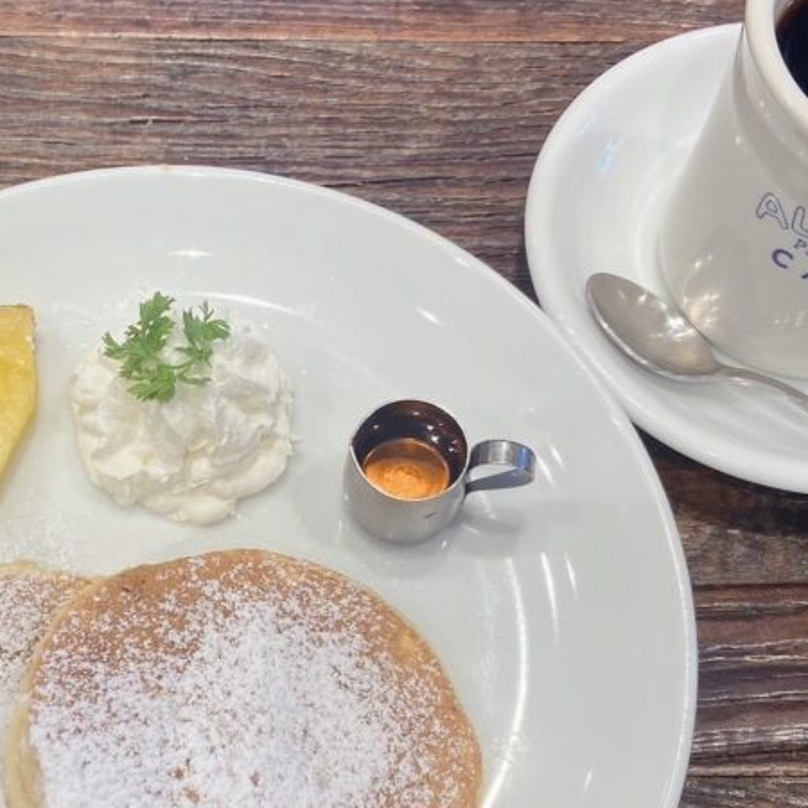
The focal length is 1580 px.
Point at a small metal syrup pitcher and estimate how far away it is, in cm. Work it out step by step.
Pixel: (422, 471)
Edges: (347, 482), (532, 453)
Size in the image = √((532 - 347)² + (482 - 453)²) = 187 px
Physical size ≈ 4.9 cm
Distance from the camera = focal length · physical size / size in the image = 1580 · 4.9 / 187 = 41.4 cm
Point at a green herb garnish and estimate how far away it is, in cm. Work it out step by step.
Pixel: (155, 354)
Edges: (121, 368), (223, 320)
Size in the image = √((223 - 121)² + (368 - 320)²) = 113 px
Physical size ≈ 2.9 cm
Distance from the camera = focal length · physical size / size in the image = 1580 · 2.9 / 113 = 40.5 cm
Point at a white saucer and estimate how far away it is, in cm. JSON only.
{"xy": [756, 428], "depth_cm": 41.1}
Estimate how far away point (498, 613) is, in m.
0.411
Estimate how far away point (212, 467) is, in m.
0.413
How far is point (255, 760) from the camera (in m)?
0.360
